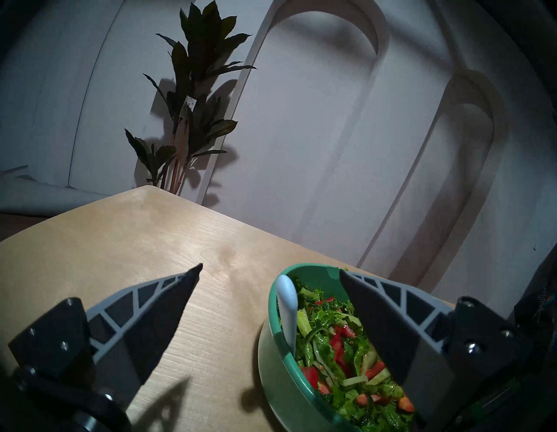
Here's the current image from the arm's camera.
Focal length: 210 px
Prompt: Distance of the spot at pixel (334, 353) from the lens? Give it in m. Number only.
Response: 0.197

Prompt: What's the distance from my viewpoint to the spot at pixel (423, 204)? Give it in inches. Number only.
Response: 65.4

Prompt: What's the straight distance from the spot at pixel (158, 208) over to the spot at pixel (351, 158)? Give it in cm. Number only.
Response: 128.3

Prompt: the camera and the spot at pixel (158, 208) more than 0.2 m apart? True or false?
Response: true

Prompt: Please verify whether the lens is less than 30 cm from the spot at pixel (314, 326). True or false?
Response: true

